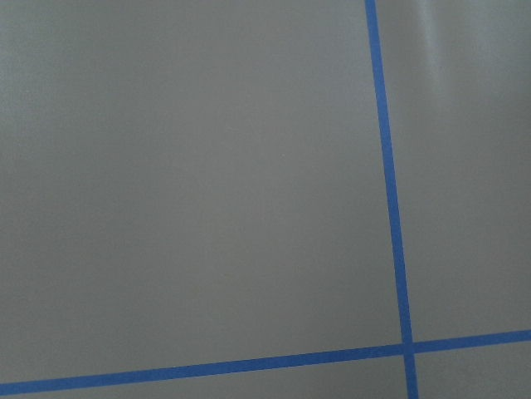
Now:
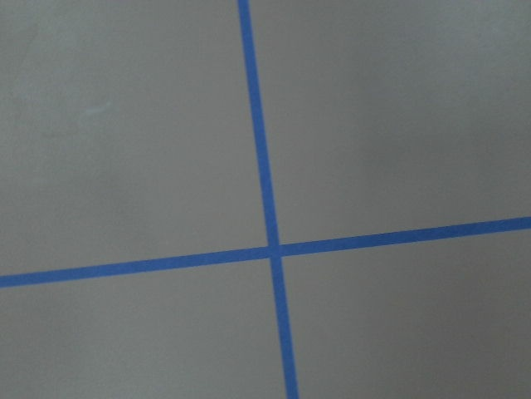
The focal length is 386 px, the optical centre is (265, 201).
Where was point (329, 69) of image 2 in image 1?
[32, 212]
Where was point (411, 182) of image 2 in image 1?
[100, 327]
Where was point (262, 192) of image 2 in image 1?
out of view
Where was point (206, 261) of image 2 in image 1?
out of view
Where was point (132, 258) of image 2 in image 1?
out of view
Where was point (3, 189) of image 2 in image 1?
out of view
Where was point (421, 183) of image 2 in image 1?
[109, 328]
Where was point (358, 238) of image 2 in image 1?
[43, 380]
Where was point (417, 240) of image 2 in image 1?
[100, 384]
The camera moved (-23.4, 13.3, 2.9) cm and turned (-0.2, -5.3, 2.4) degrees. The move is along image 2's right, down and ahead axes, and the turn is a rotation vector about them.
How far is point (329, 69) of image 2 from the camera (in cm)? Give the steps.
In image 1: (32, 212)
Lens distortion: small
With the camera's turn undone = (32, 212) rotated by (0.2, 5.3, -2.4) degrees = (79, 219)
Parallax in x = 79 − 329 = -250 px
Pixels from centre = 79 − 265 = -186 px
Depth = (focal length × move right − pixels from centre × move ahead) / parallax = (386 × (-23.4) − (-186) × 2.9) / (-250) = (-9032.4 − (-539.4)) / (-250) = -8493 / (-250) = 34.0 cm
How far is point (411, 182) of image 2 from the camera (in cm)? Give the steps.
In image 1: (100, 327)
Lens distortion: small
With the camera's turn undone = (100, 327) rotated by (0.2, 5.3, -2.4) degrees = (146, 327)
Parallax in x = 146 − 411 = -265 px
Pixels from centre = 146 − 265 = -119 px
Depth = (focal length × move right − pixels from centre × move ahead) / parallax = (386 × (-23.4) − (-119) × 2.9) / (-265) = (-9032.4 − (-345.1)) / (-265) = -8687.3 / (-265) = 32.8 cm
